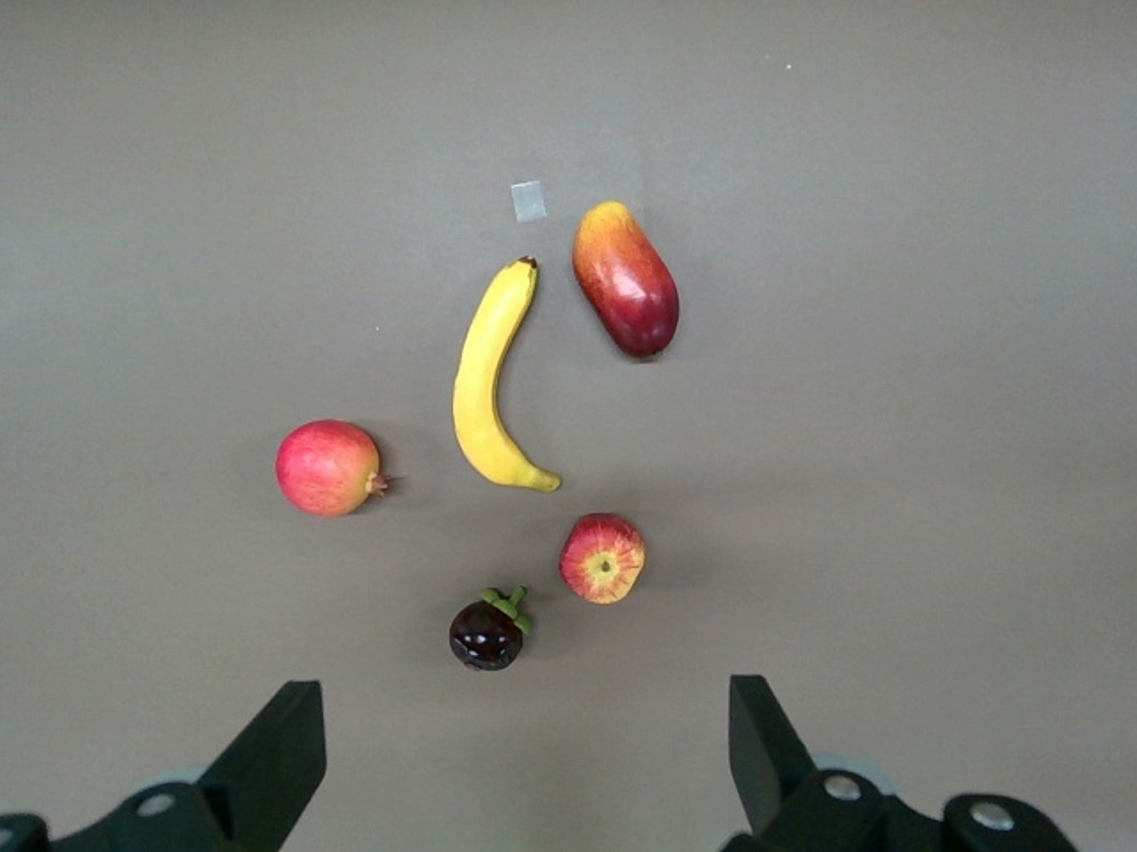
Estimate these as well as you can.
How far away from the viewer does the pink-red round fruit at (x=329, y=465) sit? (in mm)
521 mm
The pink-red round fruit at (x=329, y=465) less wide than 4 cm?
nope
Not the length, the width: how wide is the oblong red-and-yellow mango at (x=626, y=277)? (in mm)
63 mm
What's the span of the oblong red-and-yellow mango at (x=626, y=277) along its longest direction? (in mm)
116 mm
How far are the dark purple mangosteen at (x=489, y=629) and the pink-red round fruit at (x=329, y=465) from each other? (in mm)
182 mm
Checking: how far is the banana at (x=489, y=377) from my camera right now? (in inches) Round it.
21 in
